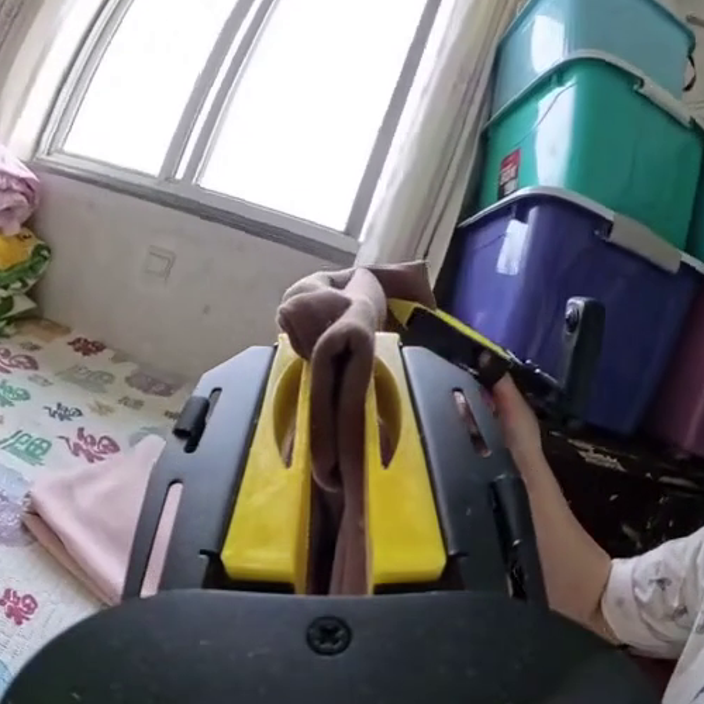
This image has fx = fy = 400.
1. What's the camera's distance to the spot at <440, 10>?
1.301m
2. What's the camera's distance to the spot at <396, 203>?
1.054m
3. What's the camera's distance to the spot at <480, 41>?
0.991m
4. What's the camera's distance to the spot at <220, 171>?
1.438m
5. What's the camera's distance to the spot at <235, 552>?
0.065m
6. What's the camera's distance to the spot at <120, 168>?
1.381m
